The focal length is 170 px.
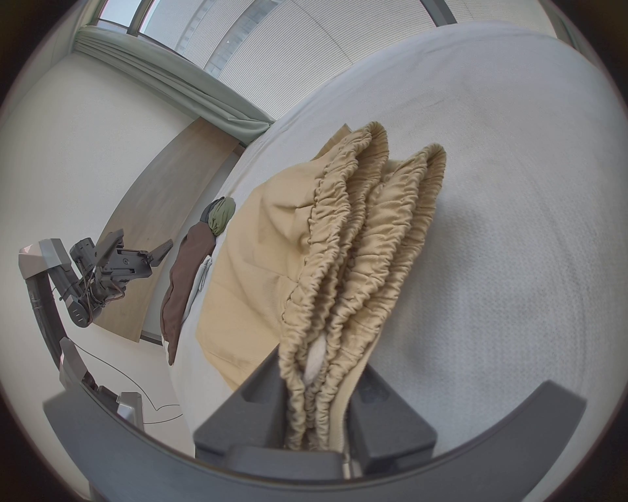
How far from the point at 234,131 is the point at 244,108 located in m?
0.179

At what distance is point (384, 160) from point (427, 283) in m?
0.067

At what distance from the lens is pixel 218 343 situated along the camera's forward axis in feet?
0.405

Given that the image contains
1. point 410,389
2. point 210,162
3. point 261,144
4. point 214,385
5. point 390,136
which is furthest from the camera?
point 210,162

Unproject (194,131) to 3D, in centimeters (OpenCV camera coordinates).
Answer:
(-84.0, -85.7, 88.6)

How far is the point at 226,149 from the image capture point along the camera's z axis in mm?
1066

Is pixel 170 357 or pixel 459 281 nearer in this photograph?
pixel 459 281

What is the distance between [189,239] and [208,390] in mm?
475

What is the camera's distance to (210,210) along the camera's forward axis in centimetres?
49.9

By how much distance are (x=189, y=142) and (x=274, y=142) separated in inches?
34.09

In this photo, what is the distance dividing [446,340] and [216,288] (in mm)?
188

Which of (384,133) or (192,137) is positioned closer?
(384,133)

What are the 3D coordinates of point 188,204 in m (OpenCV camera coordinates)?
(-0.738, -0.286, 0.854)

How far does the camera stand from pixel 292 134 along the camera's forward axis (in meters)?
0.397

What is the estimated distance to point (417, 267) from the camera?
0.253 ft

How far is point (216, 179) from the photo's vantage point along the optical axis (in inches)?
39.52

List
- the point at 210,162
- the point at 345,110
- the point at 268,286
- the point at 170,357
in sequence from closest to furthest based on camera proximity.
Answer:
the point at 268,286 < the point at 345,110 < the point at 170,357 < the point at 210,162

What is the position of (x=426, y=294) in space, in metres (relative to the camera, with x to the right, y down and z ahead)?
(0.054, 0.020, 0.071)

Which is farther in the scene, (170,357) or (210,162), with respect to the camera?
(210,162)

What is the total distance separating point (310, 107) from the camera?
0.471 metres

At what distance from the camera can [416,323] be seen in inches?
2.71

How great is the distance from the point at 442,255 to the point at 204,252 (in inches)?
18.86

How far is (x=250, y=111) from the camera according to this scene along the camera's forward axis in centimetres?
92.1
